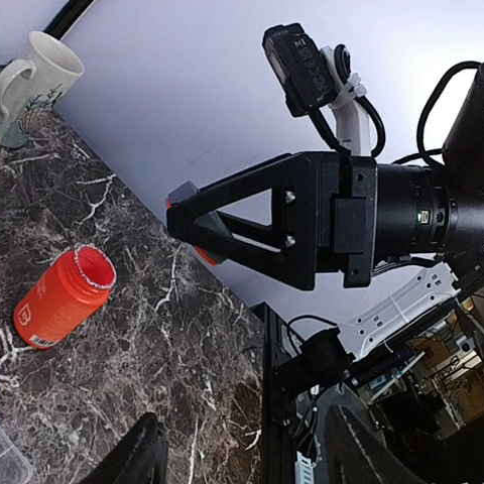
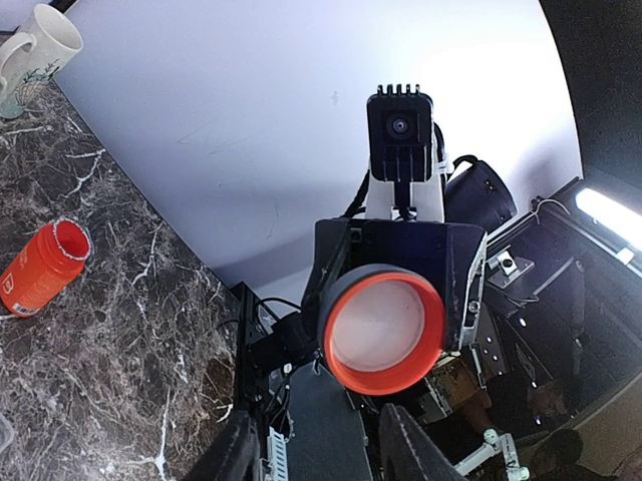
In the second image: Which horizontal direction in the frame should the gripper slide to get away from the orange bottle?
Right
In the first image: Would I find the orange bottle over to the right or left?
Left
